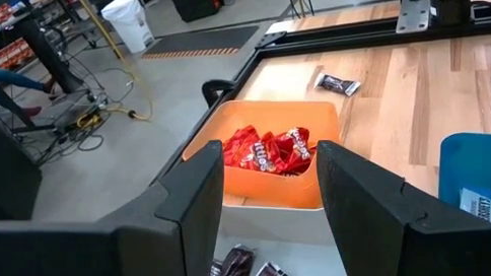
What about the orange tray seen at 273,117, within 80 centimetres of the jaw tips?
yes

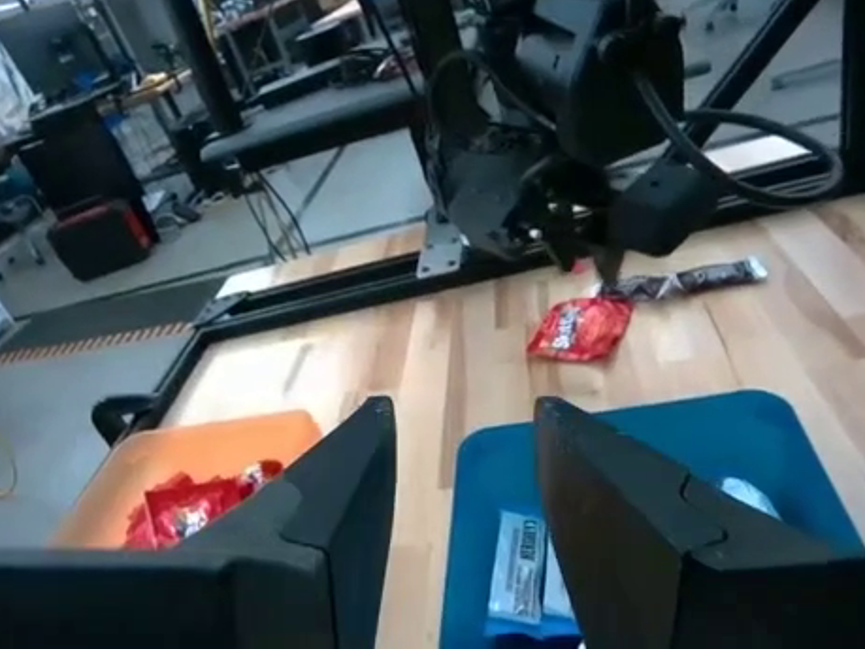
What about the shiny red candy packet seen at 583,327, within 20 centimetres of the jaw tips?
no

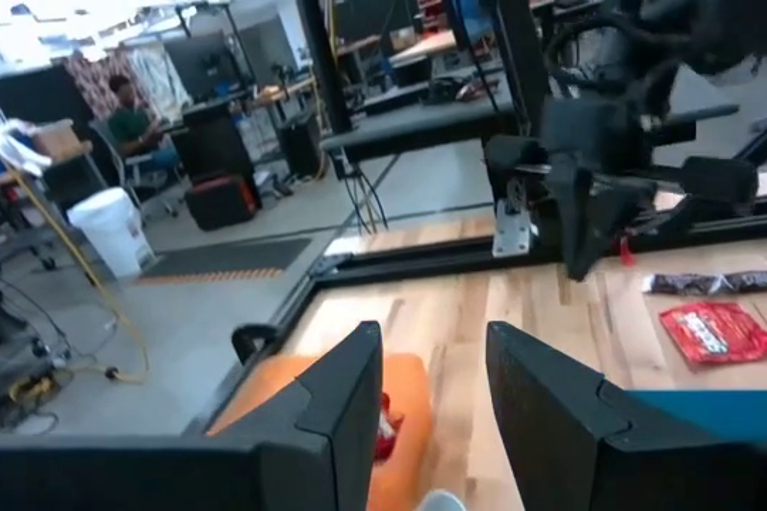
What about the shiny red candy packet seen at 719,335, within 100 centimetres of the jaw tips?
yes

